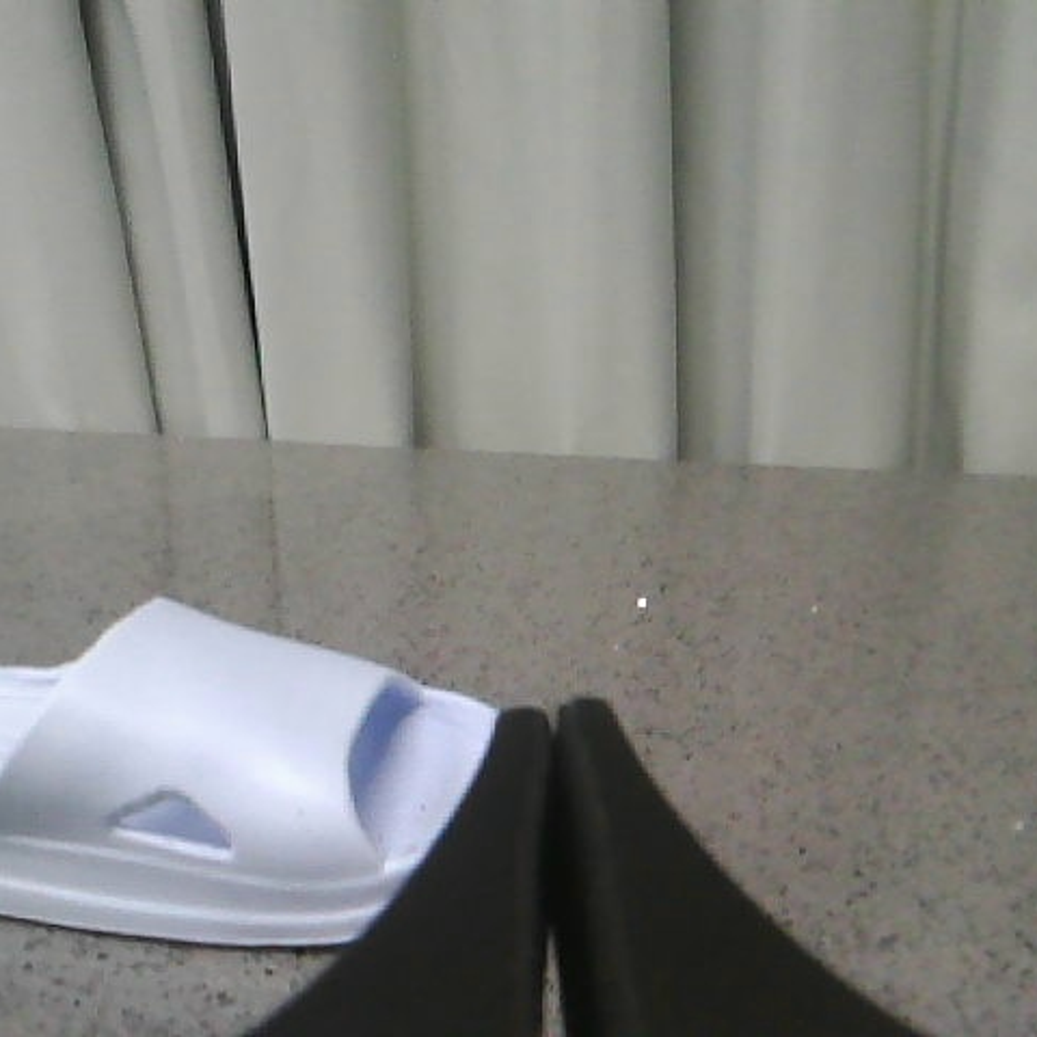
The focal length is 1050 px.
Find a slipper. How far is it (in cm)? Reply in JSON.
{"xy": [210, 778], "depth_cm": 26.7}
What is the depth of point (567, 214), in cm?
61.7
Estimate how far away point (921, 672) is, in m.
0.40
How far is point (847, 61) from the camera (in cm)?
56.2
